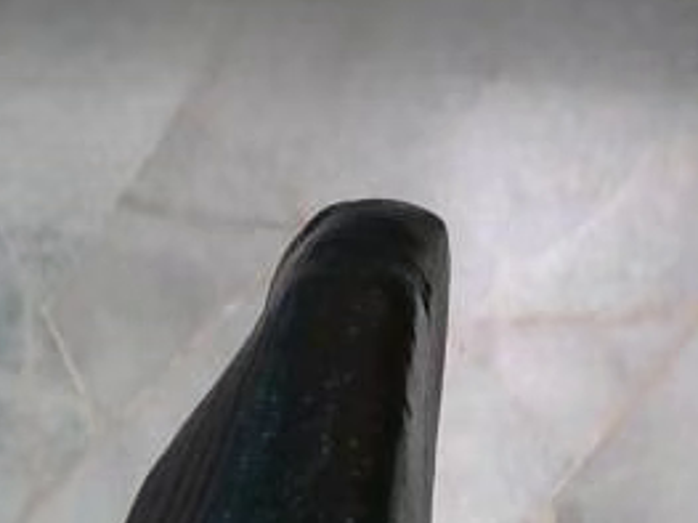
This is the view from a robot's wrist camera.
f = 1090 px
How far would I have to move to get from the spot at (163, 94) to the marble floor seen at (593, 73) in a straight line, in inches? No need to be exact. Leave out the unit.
13

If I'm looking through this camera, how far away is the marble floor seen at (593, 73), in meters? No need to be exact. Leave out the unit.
0.70

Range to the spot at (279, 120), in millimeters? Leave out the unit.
791

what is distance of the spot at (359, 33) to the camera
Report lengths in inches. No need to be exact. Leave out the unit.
30

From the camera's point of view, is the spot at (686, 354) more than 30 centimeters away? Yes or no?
yes

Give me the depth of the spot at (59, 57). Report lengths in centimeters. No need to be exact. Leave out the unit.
87

